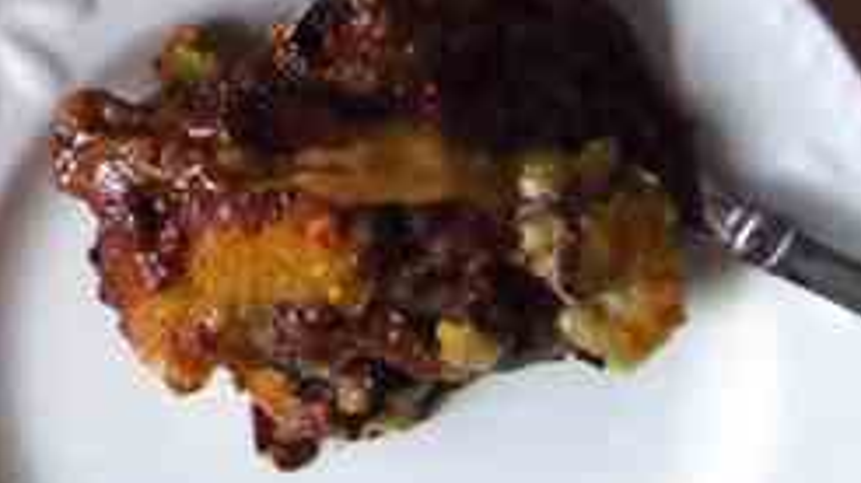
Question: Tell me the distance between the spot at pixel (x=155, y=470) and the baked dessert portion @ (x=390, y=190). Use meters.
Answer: 0.06m.

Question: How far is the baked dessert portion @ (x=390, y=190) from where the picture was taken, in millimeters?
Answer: 405mm.

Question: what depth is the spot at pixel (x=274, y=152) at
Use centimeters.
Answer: 41cm.

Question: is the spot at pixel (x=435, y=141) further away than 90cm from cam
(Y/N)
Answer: N.

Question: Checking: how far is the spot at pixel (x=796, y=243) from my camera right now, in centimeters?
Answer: 42cm.

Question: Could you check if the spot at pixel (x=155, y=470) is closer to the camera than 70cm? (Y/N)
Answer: Y.

